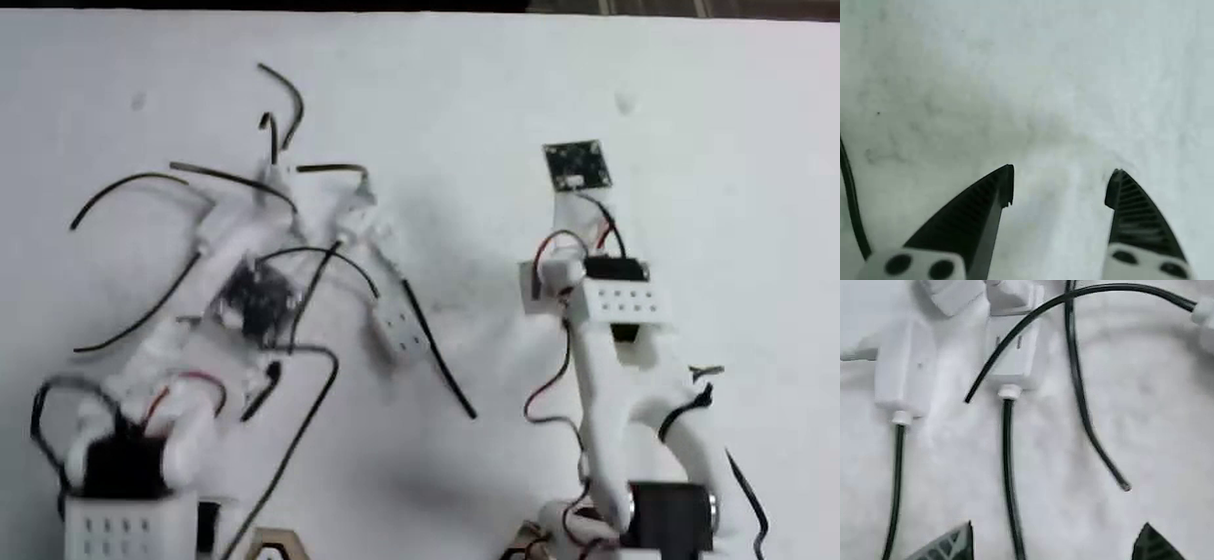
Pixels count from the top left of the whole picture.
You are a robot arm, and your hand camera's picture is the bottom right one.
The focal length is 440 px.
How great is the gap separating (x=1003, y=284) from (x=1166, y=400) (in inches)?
3.37

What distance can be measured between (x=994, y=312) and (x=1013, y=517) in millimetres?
96

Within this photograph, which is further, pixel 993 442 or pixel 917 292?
pixel 917 292

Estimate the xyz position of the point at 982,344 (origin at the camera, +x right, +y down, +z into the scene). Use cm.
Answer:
(-2.3, -3.8, 22.9)

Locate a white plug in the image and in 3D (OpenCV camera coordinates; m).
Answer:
(1014,353), at (-0.006, -0.030, 0.206)

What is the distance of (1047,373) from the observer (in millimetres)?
215

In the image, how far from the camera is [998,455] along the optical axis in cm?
21.5

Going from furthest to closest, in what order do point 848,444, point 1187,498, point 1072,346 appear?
point 848,444 > point 1072,346 > point 1187,498

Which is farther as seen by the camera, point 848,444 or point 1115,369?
point 848,444

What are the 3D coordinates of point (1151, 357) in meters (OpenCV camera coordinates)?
(0.054, -0.027, 0.203)

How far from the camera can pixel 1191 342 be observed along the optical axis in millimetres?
200

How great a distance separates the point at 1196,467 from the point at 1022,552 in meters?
0.082

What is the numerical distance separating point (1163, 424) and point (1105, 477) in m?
0.033

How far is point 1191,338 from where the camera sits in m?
0.200

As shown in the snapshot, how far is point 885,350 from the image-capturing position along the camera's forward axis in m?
0.220

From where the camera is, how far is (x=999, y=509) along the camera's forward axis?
0.685 ft

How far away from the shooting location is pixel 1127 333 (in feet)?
0.684

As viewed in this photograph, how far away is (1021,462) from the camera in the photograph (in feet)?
0.690
